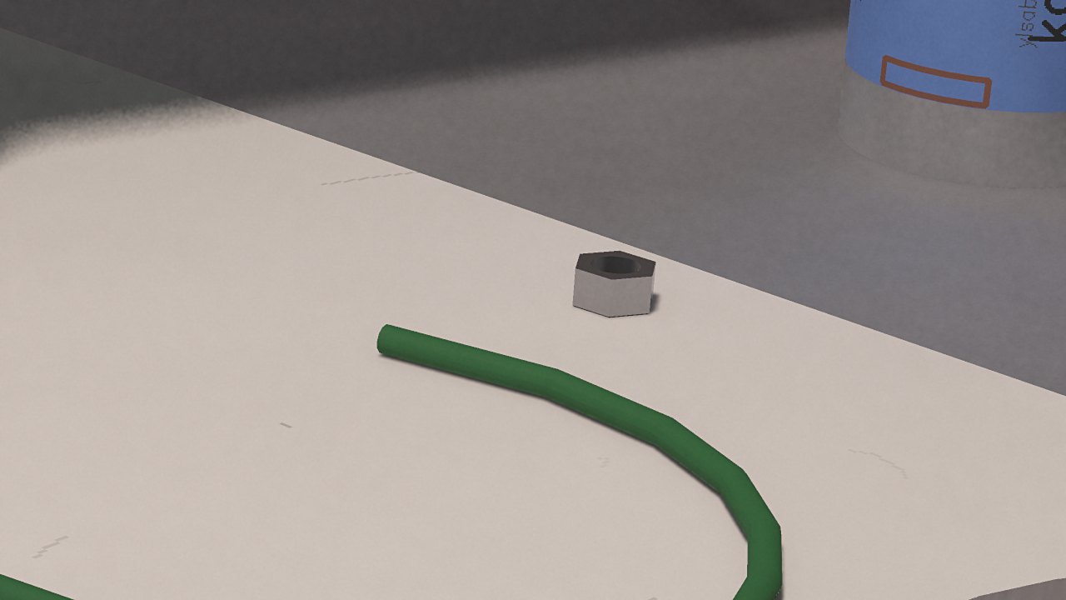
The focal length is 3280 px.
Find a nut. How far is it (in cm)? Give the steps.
Position in the image: (614, 283)
Opposite edges: (575, 280), (653, 287)
Apparent size = √((653 - 575)² + (287 - 280)²) = 78 px
Actual size ≈ 1.3 cm
Distance from the camera = focal length · actual size / apparent size = 3280 · 1.3 / 78 = 54.7 cm
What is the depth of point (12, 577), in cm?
43.3
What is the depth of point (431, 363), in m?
0.51
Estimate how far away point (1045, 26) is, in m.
0.61
